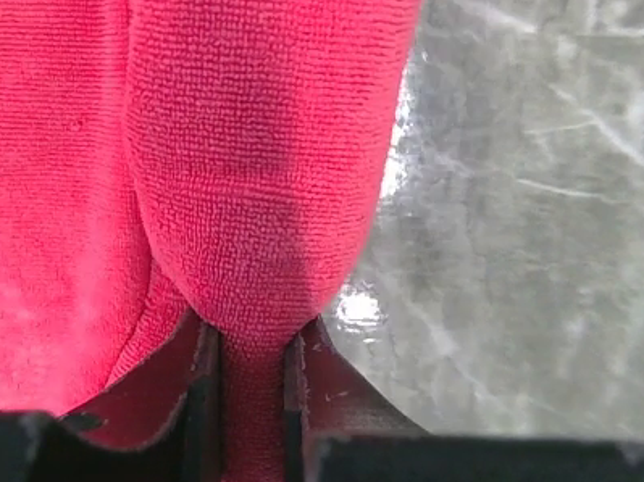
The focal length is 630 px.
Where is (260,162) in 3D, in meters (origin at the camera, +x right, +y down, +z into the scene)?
(-0.011, -0.014, 0.112)

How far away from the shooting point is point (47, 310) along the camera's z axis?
0.15m

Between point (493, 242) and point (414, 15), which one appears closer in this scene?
point (414, 15)

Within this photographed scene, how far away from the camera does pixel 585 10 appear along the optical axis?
152 millimetres

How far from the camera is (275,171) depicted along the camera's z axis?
11.3 cm

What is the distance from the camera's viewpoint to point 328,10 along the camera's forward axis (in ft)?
0.35

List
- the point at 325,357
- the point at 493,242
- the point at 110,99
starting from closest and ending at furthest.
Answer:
the point at 325,357, the point at 110,99, the point at 493,242

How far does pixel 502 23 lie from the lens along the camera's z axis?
15.0 centimetres

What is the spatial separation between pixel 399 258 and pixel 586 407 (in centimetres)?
8.2

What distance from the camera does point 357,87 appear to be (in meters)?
0.11

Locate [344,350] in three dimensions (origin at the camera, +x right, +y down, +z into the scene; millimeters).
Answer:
(6, 31, 178)

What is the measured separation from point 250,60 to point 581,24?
0.09 metres

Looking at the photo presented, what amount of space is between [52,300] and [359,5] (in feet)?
0.34

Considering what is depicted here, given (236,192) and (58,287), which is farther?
(58,287)

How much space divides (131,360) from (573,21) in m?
0.13

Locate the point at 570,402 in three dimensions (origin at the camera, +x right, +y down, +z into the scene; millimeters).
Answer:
(76, 49, 197)

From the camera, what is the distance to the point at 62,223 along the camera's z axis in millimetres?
146

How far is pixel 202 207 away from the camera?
11.6cm

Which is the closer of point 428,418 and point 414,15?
point 414,15

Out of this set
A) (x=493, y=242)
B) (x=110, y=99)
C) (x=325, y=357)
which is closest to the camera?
(x=325, y=357)

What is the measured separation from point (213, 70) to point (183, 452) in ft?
0.22

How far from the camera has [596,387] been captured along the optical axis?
196 millimetres

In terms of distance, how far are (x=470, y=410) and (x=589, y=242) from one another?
0.06 meters
